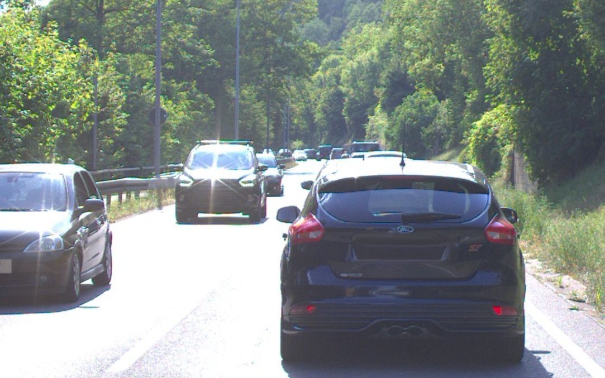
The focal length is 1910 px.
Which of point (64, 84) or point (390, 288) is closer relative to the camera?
point (390, 288)

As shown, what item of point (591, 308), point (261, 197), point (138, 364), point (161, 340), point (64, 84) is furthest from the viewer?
point (64, 84)

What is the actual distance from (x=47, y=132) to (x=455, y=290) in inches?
1503

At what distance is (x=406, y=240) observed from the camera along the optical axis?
42.8 ft

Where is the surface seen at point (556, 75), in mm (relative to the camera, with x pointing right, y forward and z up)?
(5941, 44669, 2636)

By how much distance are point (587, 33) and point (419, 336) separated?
31306mm

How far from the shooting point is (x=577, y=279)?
22961 millimetres

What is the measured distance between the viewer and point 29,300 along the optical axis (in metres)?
20.1

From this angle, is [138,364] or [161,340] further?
[161,340]

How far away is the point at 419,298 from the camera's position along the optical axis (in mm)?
13021

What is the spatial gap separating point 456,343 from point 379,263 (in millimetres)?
847

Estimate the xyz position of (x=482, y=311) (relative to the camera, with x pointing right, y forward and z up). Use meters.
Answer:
(1.23, 13.02, -0.83)

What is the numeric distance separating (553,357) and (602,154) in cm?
3200

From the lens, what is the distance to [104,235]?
72.2 ft

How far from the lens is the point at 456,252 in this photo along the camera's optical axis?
1294 cm

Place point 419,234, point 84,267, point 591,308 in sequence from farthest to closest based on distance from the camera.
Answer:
point 84,267 > point 591,308 > point 419,234

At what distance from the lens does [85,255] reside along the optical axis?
2178cm

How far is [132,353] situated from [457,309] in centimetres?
290

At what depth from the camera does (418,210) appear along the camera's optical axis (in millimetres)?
13230

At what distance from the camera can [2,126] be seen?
48162 mm

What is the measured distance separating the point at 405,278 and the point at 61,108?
4126cm

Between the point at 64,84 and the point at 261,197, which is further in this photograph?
the point at 64,84

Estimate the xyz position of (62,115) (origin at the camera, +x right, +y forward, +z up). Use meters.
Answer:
(-6.54, 52.48, 2.00)
